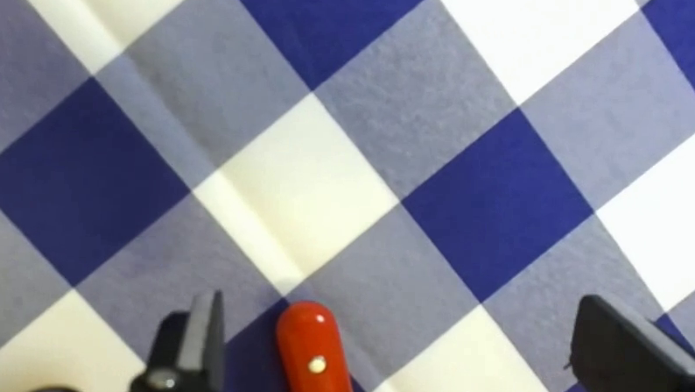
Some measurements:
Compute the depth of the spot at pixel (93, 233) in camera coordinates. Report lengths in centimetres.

Estimated at 17.1 cm.

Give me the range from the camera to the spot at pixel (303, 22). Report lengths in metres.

0.179 m, roughly.

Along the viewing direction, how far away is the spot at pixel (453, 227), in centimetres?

That's 19.3 cm.

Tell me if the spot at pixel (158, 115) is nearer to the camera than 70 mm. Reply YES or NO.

NO

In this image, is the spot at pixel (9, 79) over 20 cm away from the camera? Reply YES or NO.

NO

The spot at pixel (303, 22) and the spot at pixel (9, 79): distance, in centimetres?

That's roughly 8.0 cm.

